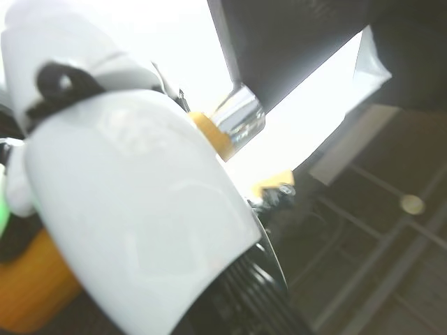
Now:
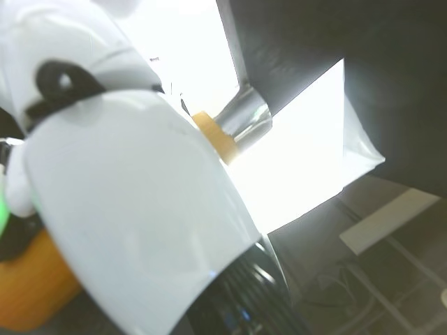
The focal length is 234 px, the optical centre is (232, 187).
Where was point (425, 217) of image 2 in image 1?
[377, 138]
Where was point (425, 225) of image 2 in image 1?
[377, 146]
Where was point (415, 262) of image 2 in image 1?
[373, 180]
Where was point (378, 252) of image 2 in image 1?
[341, 179]
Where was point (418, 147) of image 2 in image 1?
[423, 54]
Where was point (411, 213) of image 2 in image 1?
[366, 137]
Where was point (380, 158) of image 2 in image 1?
[386, 73]
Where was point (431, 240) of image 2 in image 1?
[383, 158]
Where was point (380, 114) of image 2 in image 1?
[399, 13]
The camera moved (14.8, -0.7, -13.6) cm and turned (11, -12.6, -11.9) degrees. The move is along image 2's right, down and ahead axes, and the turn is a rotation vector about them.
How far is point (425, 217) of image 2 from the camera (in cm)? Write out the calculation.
Same point in image 1: (377, 138)
Lens distortion: too large to triangulate
Estimated depth ≈ 191.2 cm
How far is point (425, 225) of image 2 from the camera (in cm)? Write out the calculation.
Same point in image 1: (377, 146)
Lens distortion: too large to triangulate
Estimated depth ≈ 189.3 cm
